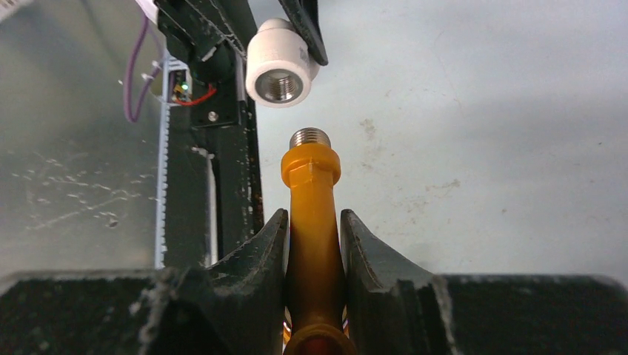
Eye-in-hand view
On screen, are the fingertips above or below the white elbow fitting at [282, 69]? In the picture, the fingertips are below the white elbow fitting at [282, 69].
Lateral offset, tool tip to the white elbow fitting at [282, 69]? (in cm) The side-to-side move that centers the gripper on the white elbow fitting at [282, 69] is 1.8 centimeters to the left.
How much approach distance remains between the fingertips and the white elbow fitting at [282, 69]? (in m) The forward offset of the white elbow fitting at [282, 69] from the gripper's fingertips along the gripper's pointing direction is 0.075 meters.
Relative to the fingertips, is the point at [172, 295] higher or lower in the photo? In the photo, the point at [172, 295] appears lower than the fingertips.
